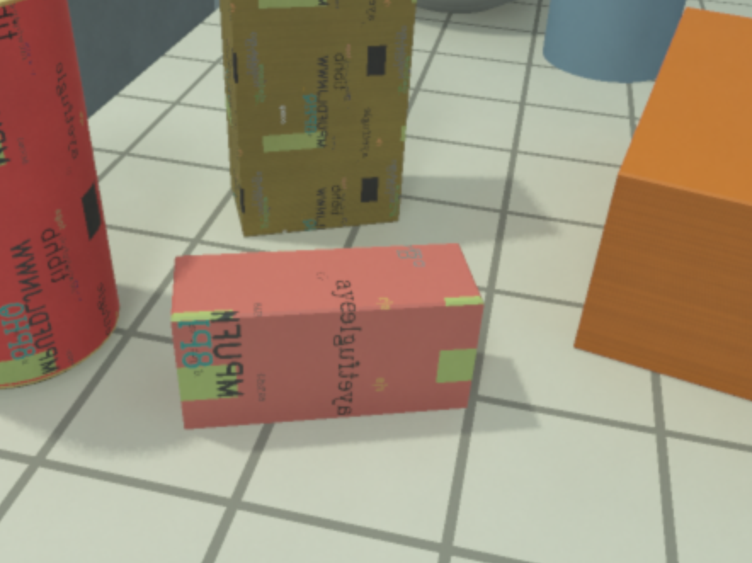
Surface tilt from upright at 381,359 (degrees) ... 0
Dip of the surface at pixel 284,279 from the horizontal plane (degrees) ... 0
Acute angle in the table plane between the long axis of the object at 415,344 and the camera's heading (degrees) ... 79
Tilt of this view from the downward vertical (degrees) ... 54
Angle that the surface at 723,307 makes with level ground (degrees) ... 90
